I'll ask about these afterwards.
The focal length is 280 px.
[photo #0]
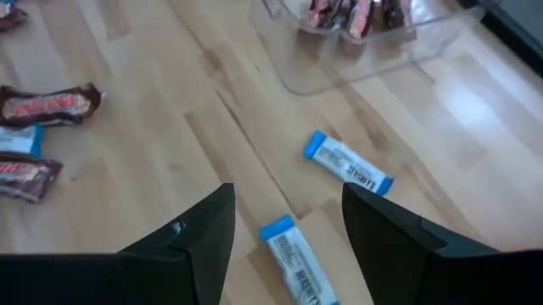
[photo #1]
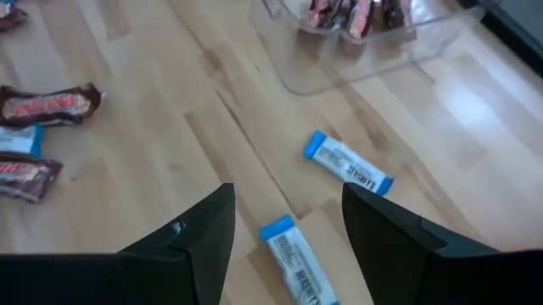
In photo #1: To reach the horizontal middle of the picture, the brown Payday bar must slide right.
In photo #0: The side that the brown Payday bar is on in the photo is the left.
